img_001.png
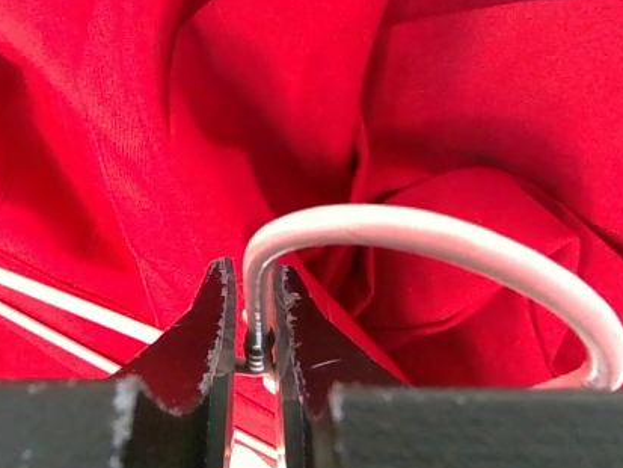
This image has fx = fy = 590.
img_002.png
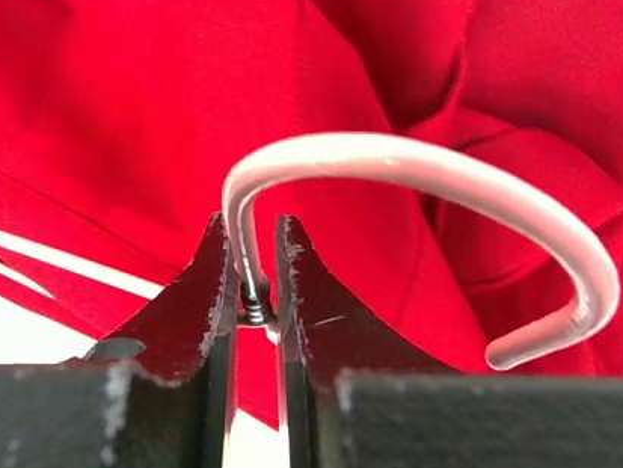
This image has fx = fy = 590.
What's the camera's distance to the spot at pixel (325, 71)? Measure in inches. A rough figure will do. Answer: Depth: 8 inches.
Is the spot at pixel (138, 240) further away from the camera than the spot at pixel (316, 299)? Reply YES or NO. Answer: YES
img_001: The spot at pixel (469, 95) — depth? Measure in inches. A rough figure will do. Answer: About 7 inches from the camera.
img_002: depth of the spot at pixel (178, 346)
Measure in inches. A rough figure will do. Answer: About 3 inches from the camera.
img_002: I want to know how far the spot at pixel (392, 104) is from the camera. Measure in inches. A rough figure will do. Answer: The spot at pixel (392, 104) sits about 8 inches away.
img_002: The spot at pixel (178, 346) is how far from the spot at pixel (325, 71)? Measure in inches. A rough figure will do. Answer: My estimate is 6 inches.
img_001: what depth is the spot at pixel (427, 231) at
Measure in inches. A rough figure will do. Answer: It's 6 inches away.
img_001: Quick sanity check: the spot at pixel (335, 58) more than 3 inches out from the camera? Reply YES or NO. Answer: YES
